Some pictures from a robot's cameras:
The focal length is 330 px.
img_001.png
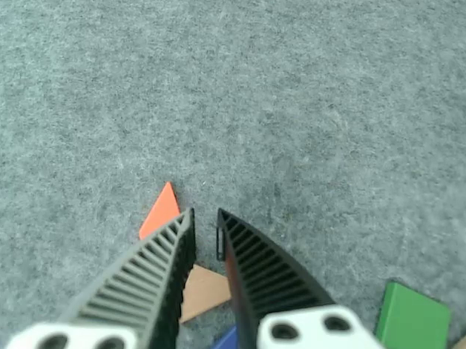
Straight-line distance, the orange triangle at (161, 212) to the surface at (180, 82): 9.9 cm.
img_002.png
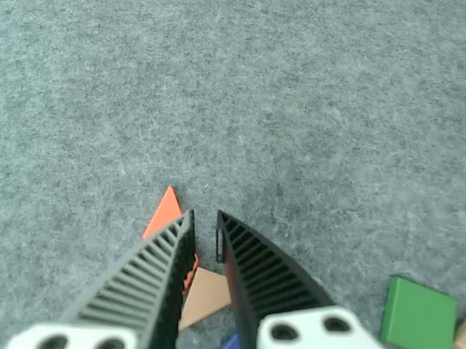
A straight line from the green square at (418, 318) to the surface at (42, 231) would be 21.4 cm long.
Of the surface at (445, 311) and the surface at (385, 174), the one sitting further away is the surface at (385, 174).
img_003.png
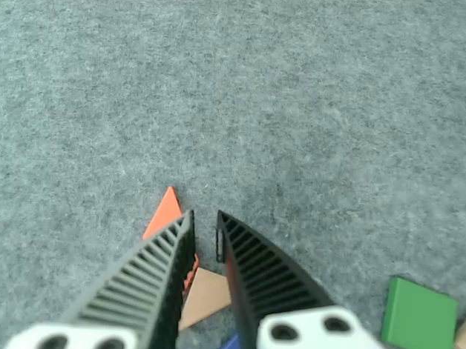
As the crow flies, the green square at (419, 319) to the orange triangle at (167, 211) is 15.1 cm.
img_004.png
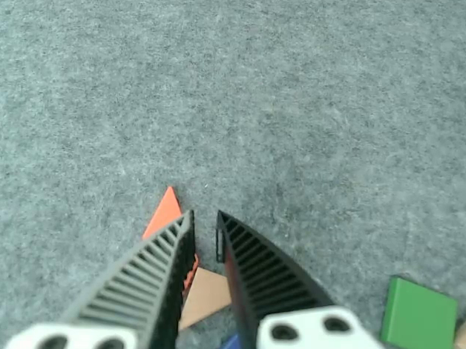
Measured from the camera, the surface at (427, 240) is 20.8 cm away.
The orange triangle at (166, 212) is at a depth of 18.9 cm.
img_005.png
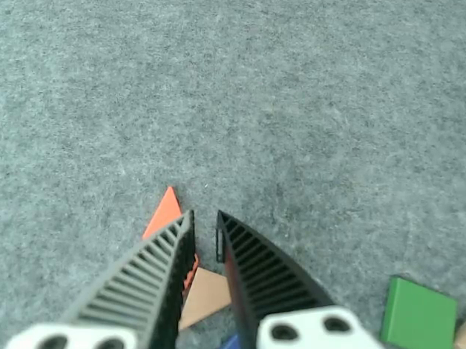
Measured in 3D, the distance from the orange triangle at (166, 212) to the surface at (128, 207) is 2.6 cm.
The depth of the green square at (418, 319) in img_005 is 18.1 cm.
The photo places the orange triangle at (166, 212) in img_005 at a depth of 18.9 cm.
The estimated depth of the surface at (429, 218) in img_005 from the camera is 21.4 cm.
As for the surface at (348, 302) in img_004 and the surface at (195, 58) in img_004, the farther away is the surface at (195, 58) in img_004.
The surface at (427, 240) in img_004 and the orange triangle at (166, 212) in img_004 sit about 16.0 cm from each other.
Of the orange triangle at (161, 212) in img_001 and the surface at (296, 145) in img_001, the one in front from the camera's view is the orange triangle at (161, 212) in img_001.
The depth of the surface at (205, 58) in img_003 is 25.0 cm.
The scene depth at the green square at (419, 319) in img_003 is 18.4 cm.
